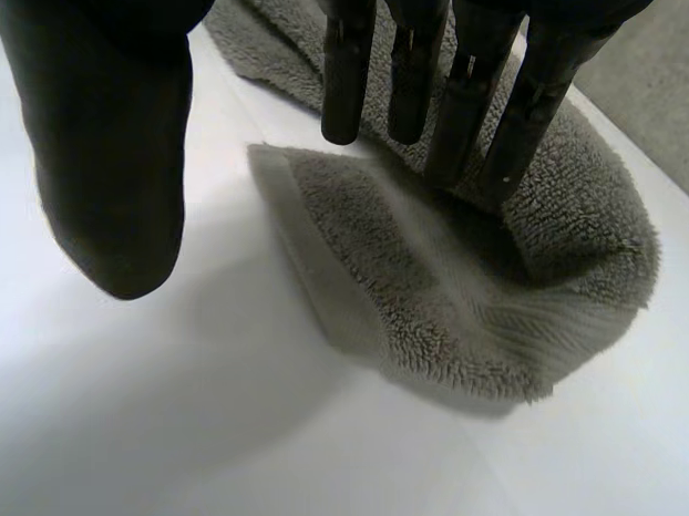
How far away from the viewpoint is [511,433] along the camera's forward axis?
187 millimetres

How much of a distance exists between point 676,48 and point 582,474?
555 millimetres

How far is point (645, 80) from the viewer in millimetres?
544

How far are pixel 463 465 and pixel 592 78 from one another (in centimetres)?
59.9

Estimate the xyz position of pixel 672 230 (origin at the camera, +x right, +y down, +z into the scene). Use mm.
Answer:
(341, -28, 453)

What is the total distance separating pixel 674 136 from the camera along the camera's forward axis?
0.539m

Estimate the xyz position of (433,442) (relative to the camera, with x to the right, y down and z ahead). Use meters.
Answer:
(0.035, 0.073, 0.173)

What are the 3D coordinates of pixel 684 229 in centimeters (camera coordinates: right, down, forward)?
(36.6, -3.0, 46.9)

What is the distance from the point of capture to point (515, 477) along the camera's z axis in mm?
174

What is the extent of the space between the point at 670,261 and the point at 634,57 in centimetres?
30.0

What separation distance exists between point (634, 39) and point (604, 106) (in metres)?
0.083

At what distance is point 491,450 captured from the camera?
0.586 ft

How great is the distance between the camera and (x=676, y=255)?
1.375 ft

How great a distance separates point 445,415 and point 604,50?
1.943 ft

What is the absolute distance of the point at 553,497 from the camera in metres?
0.177

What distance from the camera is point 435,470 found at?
0.167 m

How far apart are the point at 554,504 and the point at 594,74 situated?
1.933ft

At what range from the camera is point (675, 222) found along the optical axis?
471 mm
